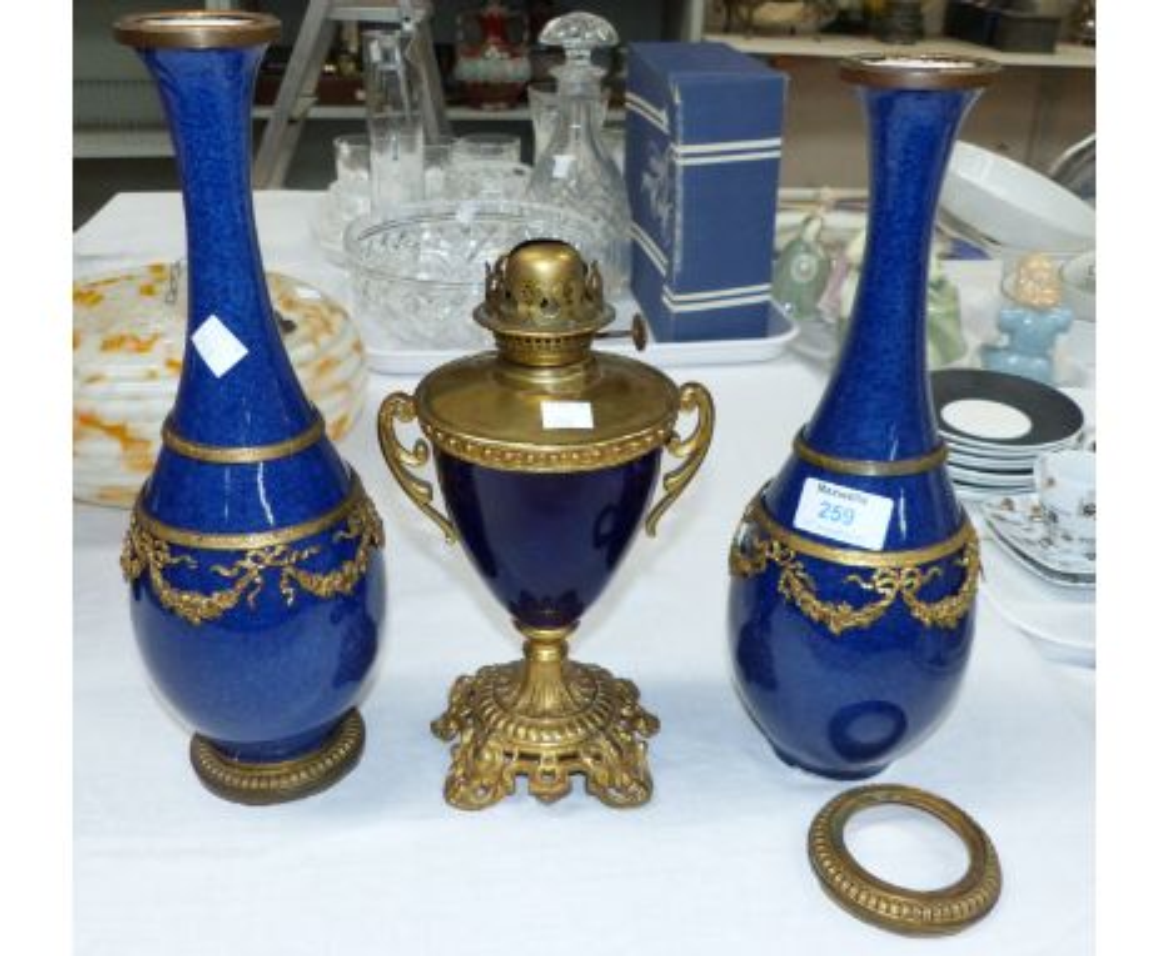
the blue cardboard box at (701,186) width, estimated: 10.9 cm
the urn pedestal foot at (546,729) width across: 11.4 cm
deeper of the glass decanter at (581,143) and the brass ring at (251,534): the glass decanter
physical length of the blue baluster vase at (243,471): 37.1 cm
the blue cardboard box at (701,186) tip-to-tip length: 20.9 cm
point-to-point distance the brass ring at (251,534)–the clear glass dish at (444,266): 57.9 cm
